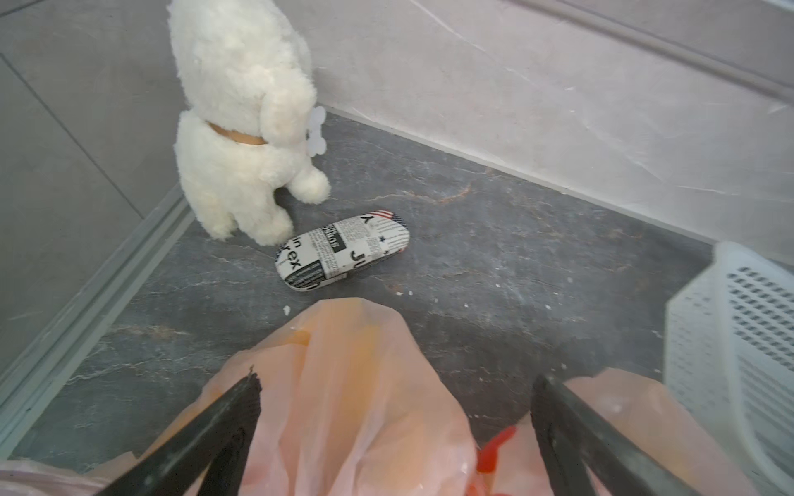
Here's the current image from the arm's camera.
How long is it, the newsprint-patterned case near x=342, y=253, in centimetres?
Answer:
15.6 centimetres.
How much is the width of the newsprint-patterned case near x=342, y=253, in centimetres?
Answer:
6.0 centimetres.
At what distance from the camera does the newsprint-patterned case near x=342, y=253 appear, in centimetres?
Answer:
31.0 centimetres.
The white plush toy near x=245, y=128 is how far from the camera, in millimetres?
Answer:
237 millimetres.
